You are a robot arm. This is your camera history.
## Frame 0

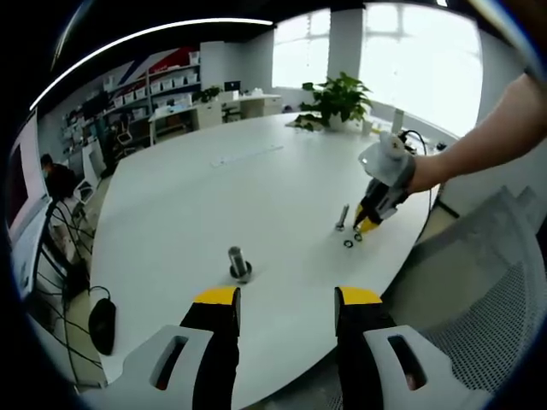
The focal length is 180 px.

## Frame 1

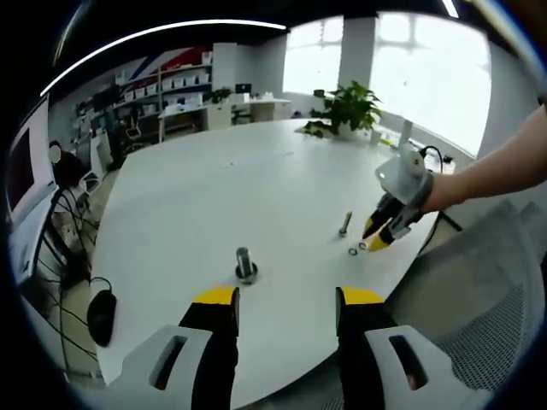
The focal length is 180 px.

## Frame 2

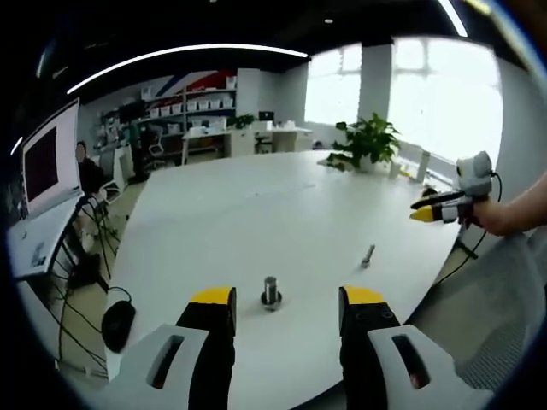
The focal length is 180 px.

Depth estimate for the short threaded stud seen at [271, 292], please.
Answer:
about 256 millimeters
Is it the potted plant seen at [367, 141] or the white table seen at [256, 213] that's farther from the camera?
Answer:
the potted plant
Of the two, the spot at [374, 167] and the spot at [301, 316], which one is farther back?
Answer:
the spot at [374, 167]
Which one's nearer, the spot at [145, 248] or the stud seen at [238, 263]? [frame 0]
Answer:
the stud seen at [238, 263]
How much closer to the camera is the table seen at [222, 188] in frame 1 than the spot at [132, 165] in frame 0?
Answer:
150 millimeters
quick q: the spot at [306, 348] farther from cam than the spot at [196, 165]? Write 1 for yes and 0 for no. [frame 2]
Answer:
0
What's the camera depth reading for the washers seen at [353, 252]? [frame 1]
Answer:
about 333 millimeters
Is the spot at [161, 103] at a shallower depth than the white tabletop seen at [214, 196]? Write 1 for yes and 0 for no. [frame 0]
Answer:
0
